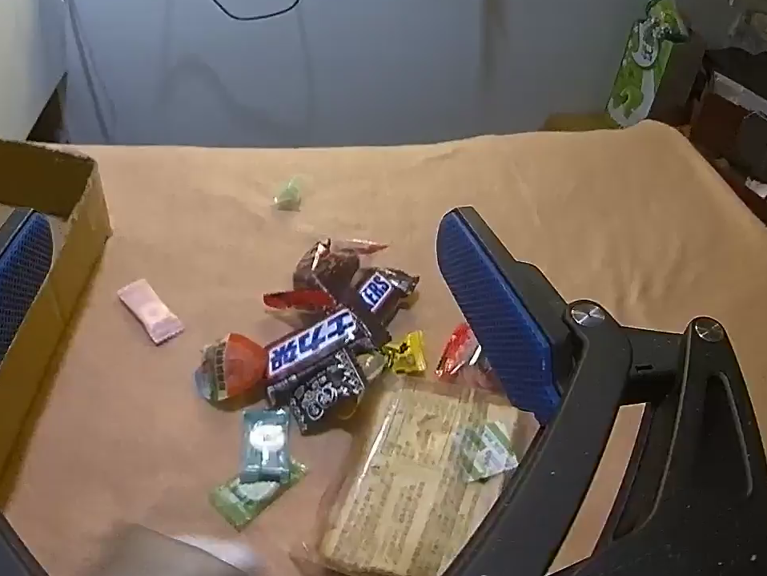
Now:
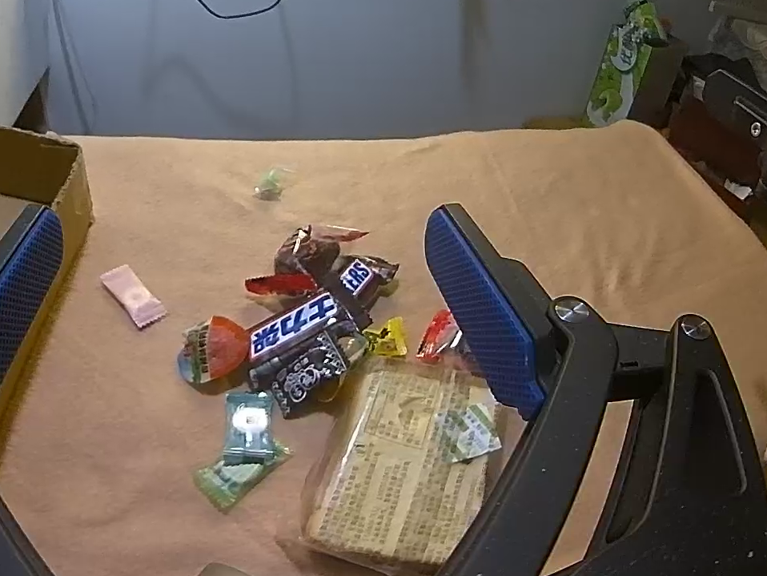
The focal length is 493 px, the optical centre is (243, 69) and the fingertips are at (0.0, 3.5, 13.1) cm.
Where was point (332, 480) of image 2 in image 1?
[347, 501]
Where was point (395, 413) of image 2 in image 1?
[412, 433]
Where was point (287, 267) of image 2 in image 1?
[305, 283]
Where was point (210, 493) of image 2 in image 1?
[226, 510]
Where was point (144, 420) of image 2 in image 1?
[159, 437]
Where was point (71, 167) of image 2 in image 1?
[87, 180]
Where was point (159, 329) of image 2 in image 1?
[176, 345]
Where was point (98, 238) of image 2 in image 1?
[115, 252]
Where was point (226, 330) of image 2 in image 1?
[243, 348]
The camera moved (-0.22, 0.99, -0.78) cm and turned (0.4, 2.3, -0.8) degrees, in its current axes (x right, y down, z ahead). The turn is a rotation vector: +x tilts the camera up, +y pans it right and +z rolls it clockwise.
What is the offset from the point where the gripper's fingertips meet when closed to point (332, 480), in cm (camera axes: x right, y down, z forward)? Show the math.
Same point in image 1: (347, 501)
Lens distortion: too large to triangulate
Estimated depth: about 15.7 cm
Right of the camera: about 3.9 cm
Down from the camera: about 18.0 cm
From the fingertips = (right, down, depth) - fingertips = (3.9, 18.0, 15.7) - (0.0, 3.5, 13.1) = (3.9, 14.5, 2.6) cm
Is that point where the fingertips would close? no
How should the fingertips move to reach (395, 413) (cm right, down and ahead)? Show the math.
Same point in image 1: (412, 433)
Lens distortion: too large to triangulate
Estimated depth: about 18.4 cm
Right of the camera: about 7.2 cm
Down from the camera: about 16.3 cm
From the fingertips = (right, down, depth) - fingertips = (7.2, 16.3, 18.4) - (0.0, 3.5, 13.1) = (7.2, 12.8, 5.3) cm
Is that point where the fingertips would close? no
